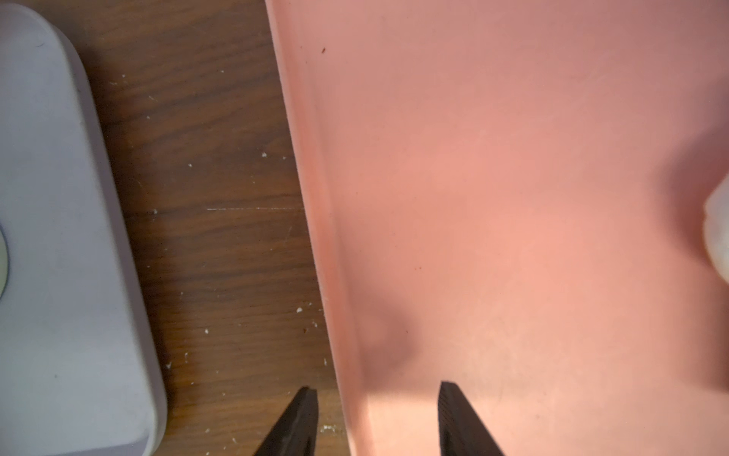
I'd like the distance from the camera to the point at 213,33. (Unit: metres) It's roughly 0.121 metres from the lens.
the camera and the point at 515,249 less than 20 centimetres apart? yes
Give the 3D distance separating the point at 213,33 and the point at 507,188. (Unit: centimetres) 15.2 centimetres or so.
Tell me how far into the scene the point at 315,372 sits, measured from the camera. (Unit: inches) Close to 5.0 inches.
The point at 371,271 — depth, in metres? Approximately 0.121 metres.
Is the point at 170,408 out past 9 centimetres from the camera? yes
